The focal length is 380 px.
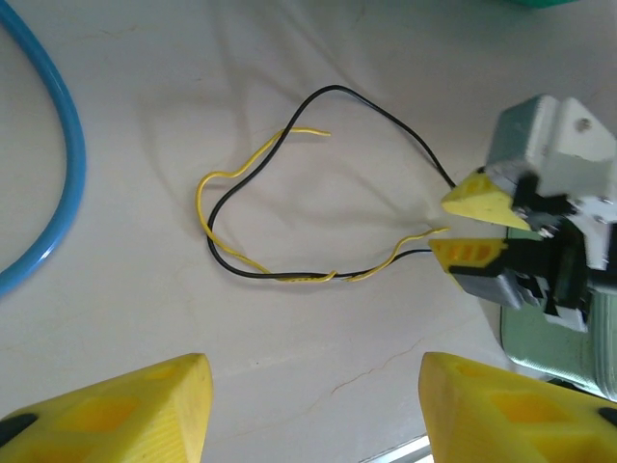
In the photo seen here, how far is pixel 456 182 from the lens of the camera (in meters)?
0.337

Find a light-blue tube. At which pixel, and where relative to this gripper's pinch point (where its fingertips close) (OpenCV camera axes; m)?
(74, 164), offset (-0.122, -0.069, 0.100)

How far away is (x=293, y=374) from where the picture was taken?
26.2 cm

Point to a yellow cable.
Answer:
(198, 198)

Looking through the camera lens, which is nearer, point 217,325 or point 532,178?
point 532,178

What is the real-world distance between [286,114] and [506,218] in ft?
0.556

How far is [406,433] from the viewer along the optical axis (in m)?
0.314

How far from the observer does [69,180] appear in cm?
19.3

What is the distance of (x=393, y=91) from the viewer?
0.988 ft

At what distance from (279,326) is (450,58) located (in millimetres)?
272

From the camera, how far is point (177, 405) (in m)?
0.074

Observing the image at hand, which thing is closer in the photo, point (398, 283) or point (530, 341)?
point (398, 283)

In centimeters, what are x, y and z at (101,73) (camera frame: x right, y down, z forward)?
(-11.2, -8.5, 20.3)

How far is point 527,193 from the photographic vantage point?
0.168 metres

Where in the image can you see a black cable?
(328, 89)

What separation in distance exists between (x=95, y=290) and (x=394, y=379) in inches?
9.03

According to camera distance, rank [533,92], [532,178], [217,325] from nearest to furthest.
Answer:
[532,178] < [217,325] < [533,92]

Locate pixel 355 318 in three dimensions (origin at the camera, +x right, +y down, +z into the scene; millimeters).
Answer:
(35, 66, 286)

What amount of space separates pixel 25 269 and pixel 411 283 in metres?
0.259

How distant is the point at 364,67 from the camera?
0.942 ft
